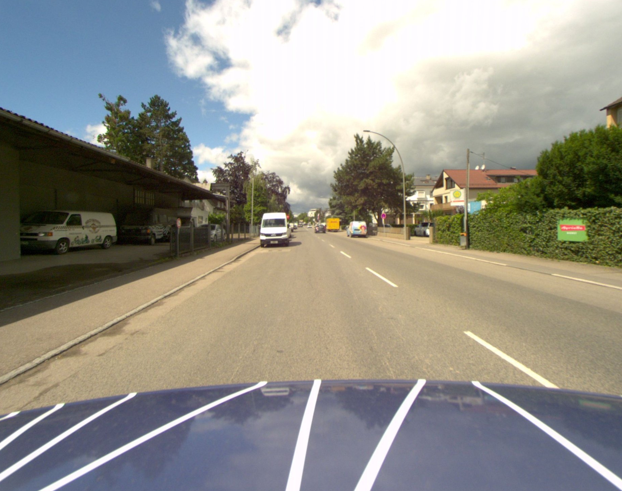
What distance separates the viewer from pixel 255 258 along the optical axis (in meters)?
15.7

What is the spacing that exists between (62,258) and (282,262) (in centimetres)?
903

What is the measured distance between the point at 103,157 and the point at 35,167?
630 centimetres

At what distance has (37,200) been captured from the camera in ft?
46.4

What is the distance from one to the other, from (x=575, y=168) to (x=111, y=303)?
47.1 ft

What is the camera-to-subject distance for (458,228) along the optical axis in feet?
60.1

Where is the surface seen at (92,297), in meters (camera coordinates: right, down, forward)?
(-5.02, 1.16, 7.29)

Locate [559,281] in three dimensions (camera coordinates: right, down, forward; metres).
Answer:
(6.98, 0.99, 8.58)

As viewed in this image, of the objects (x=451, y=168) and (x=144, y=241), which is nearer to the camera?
(x=144, y=241)

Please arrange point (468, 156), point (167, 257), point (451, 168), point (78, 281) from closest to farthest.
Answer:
point (78, 281)
point (167, 257)
point (468, 156)
point (451, 168)

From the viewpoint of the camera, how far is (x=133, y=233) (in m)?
18.9

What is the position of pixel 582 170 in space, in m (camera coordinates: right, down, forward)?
(9.23, -2.55, 10.09)

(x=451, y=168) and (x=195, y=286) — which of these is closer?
(x=195, y=286)

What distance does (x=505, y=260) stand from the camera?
40.7ft

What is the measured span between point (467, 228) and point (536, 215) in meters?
4.82

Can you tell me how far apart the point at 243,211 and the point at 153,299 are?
153 ft

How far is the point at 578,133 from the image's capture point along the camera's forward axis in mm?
10340

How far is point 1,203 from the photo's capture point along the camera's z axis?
10.9 metres

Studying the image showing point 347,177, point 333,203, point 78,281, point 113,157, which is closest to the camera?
point 78,281

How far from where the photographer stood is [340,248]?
18651mm

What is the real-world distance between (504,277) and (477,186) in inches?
1626

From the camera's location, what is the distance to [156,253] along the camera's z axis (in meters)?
15.5

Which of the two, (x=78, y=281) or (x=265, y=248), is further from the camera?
(x=265, y=248)
